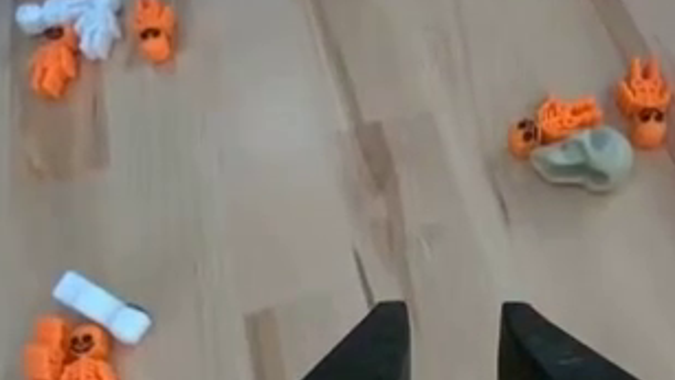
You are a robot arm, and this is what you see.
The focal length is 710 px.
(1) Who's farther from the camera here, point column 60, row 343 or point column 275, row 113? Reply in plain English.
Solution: As for point column 60, row 343 and point column 275, row 113, the farther away is point column 275, row 113.
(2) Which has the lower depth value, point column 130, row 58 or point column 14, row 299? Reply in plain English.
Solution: Of point column 130, row 58 and point column 14, row 299, the shallower in depth is point column 14, row 299.
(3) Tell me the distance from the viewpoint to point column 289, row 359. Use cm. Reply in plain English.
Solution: The range from the camera to point column 289, row 359 is 24.4 cm.
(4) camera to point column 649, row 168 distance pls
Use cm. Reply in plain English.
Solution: The distance from the camera to point column 649, row 168 is 24.9 cm.
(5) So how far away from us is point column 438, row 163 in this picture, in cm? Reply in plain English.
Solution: Relative to the camera, point column 438, row 163 sits at a depth of 26.8 cm.
